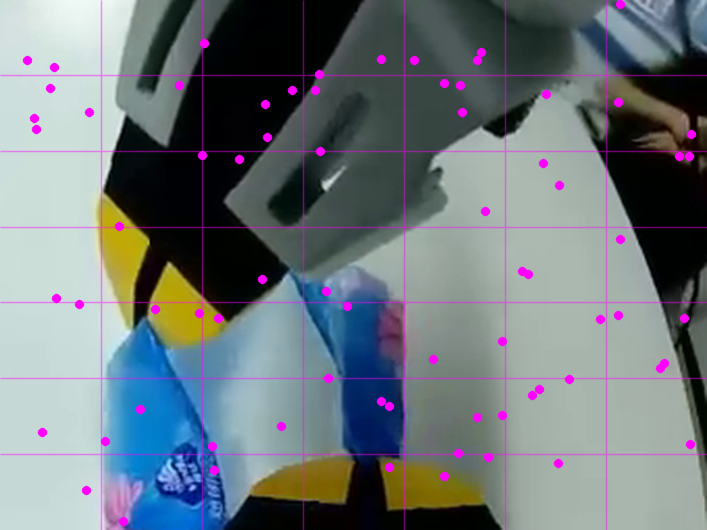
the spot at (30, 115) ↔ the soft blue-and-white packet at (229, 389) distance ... 0.256m.
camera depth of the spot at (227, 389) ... 0.176m.
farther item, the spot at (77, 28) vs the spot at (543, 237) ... The spot at (77, 28).
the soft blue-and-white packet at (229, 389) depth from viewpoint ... 0.176m.
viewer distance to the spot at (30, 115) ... 0.244m.
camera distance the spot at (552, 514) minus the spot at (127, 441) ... 0.056m.
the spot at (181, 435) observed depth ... 0.111m.
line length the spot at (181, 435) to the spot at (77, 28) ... 0.427m.
